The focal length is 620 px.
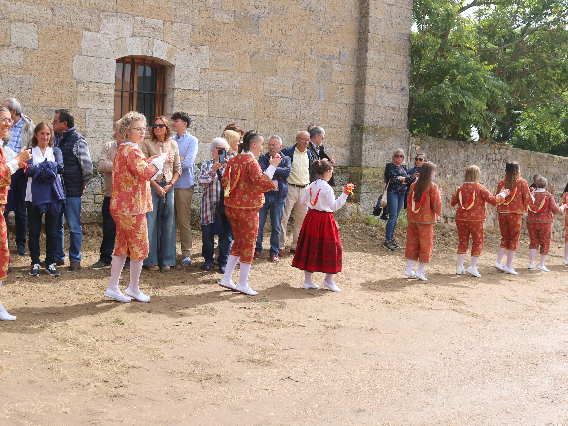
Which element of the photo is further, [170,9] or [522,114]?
[522,114]

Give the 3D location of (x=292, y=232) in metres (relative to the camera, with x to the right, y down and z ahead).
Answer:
(0.13, 0.31, 9.82)

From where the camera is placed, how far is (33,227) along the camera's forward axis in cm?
624

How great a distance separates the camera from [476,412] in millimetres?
3883

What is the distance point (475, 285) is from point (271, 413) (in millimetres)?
5349

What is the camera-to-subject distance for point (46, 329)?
15.5 ft

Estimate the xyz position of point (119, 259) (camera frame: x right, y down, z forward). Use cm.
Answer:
(-149, 42, 555)

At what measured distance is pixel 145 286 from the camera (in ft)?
20.7

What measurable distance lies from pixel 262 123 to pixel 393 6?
11.6 feet

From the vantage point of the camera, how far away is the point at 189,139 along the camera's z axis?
7.00m

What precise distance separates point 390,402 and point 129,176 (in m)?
2.93

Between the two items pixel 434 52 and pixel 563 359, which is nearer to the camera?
pixel 563 359

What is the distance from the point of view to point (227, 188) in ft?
20.6

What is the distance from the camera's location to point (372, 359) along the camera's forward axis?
4.78 metres

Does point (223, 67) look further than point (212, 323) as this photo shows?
Yes

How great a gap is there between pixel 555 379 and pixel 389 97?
24.8ft

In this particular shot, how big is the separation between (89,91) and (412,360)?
19.2ft

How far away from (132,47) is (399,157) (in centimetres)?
443

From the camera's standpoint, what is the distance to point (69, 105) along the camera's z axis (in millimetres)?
8269

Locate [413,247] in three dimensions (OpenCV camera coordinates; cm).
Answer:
(174, 46, 841)

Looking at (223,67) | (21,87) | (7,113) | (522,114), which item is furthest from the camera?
(522,114)

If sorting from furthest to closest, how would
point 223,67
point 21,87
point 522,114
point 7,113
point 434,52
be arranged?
1. point 522,114
2. point 434,52
3. point 223,67
4. point 21,87
5. point 7,113

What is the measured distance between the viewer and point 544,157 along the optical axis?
1566 centimetres
